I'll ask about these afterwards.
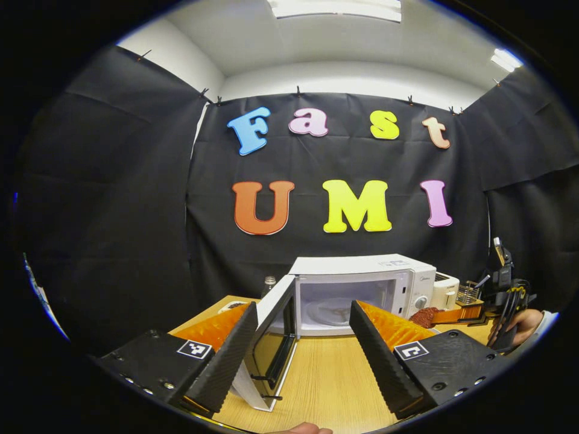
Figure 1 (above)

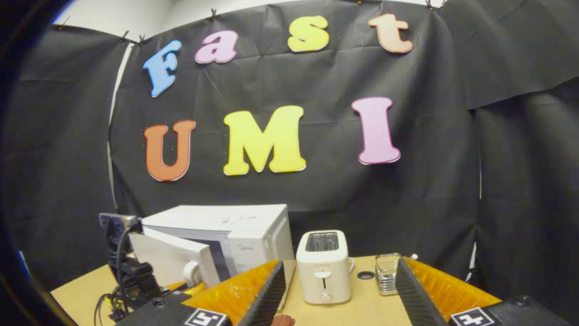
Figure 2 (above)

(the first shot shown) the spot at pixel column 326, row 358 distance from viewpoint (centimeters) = 34.4
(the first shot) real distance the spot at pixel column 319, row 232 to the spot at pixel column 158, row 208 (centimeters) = 76.5
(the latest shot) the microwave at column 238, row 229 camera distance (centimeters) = 48.4
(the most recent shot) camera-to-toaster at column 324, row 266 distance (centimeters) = 46.1
